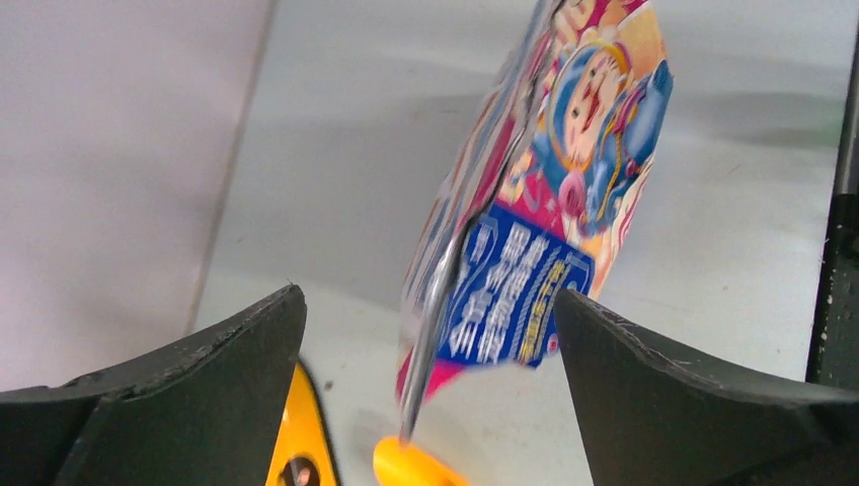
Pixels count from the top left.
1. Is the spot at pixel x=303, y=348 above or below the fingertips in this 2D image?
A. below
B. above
A
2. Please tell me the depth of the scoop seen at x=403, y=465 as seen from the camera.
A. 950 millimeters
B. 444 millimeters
B
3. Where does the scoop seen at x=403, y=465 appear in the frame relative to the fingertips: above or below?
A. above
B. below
B
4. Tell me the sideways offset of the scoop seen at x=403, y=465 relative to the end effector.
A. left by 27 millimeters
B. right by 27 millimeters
A
